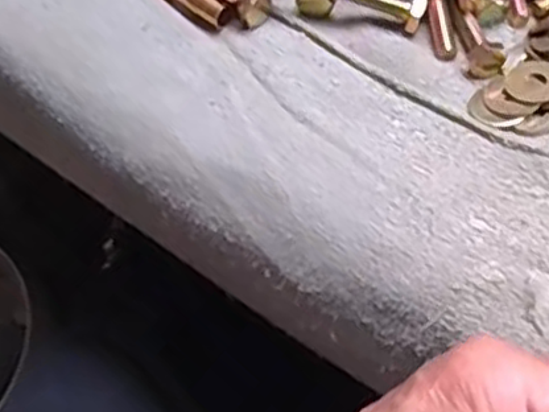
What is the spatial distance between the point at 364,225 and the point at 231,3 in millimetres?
104

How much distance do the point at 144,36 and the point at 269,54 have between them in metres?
0.048

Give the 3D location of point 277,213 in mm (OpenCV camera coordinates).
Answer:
(1, 2, 297)

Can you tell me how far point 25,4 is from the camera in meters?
0.357

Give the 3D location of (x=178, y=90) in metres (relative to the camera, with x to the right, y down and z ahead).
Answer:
(-0.034, -0.042, 0.323)

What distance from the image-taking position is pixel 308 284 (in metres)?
0.296

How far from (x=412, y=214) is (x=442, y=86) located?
57 millimetres

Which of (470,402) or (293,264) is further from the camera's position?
(293,264)

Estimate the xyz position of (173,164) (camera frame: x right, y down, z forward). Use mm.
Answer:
(-35, -15, 316)

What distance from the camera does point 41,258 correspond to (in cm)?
85.9

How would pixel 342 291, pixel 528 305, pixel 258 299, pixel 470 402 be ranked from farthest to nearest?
1. pixel 258 299
2. pixel 342 291
3. pixel 528 305
4. pixel 470 402

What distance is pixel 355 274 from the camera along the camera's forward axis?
0.283 metres

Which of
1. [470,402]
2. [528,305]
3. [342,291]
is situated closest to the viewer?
[470,402]

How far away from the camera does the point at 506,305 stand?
0.259 meters

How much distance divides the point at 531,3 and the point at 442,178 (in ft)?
0.293

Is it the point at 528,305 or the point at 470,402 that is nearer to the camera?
the point at 470,402

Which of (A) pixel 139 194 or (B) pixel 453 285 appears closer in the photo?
(B) pixel 453 285

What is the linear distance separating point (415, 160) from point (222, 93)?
76mm

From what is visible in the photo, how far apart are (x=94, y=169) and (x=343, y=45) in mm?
110

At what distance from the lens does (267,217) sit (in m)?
0.299

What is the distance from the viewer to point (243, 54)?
1.081 ft

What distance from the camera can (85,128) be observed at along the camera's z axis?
336 mm

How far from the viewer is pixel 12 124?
38.7 centimetres
